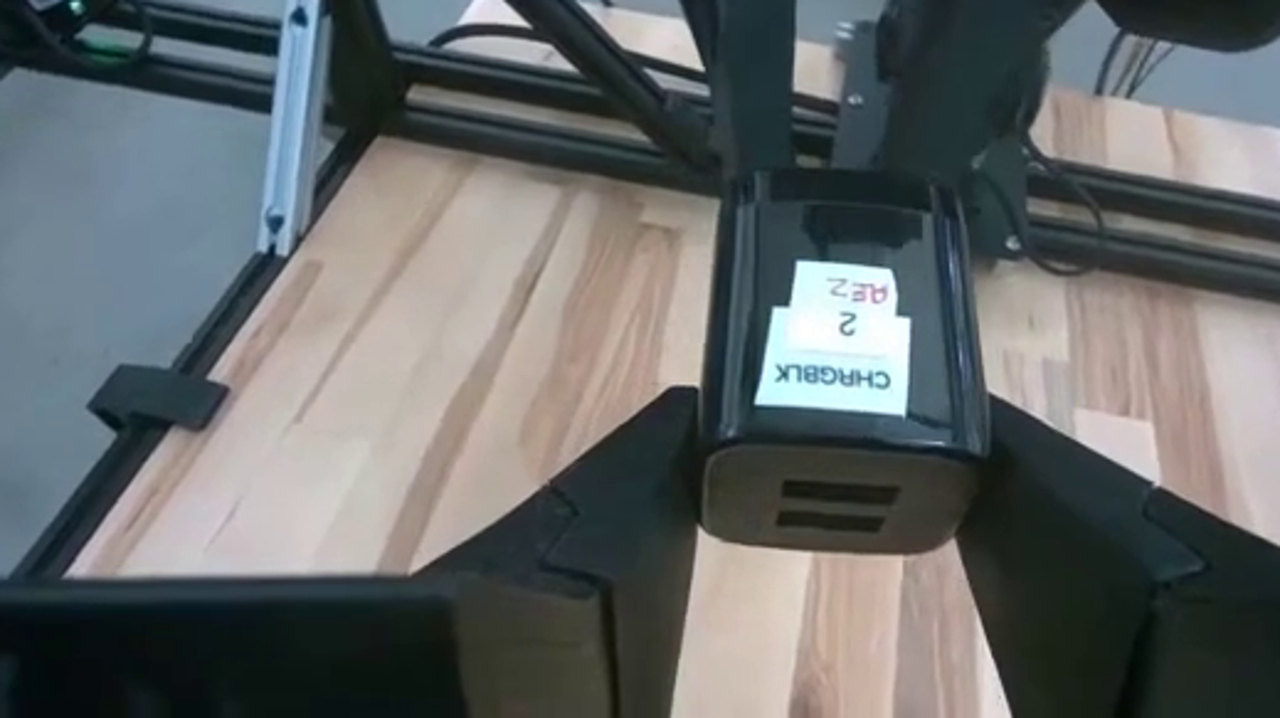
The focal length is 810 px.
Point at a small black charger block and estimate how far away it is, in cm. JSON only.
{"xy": [847, 430], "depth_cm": 8.2}
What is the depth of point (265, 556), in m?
0.356
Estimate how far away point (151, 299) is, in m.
0.434
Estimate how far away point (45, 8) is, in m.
0.511
